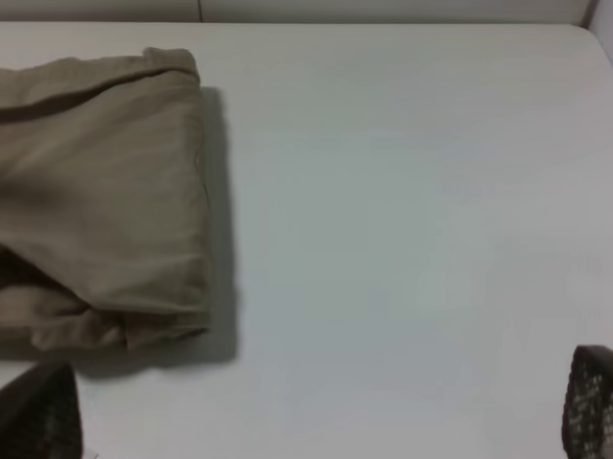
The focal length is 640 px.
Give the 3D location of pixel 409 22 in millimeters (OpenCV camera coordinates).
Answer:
(106, -213, 664)

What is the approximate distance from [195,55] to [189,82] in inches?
3.61

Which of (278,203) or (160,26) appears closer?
(278,203)

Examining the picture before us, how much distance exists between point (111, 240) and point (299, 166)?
0.169 meters

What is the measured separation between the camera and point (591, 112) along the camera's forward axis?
1.892ft

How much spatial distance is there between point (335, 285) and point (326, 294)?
1.1 cm

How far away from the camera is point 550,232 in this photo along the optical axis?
48.5cm

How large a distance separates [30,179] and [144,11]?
264mm

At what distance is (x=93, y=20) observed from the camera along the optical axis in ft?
2.163

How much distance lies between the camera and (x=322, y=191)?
1.666ft

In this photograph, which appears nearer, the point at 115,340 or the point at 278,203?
the point at 115,340

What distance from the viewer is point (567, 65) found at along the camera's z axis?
0.622 m

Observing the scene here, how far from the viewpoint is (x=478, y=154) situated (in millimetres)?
539

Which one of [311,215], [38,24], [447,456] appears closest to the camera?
[447,456]

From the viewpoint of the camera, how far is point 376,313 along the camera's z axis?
43.4cm

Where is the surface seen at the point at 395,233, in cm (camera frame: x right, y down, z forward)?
(6.7, 0.3, 48.1)

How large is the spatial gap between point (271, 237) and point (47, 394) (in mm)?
379

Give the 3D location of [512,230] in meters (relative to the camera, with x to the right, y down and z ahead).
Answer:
(0.156, 0.000, 0.486)

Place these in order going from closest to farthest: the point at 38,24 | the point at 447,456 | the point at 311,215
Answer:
the point at 447,456 → the point at 311,215 → the point at 38,24

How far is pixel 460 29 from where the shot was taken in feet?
2.161

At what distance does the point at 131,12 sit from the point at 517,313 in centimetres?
47.6

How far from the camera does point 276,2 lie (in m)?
0.645

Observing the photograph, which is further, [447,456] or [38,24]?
[38,24]
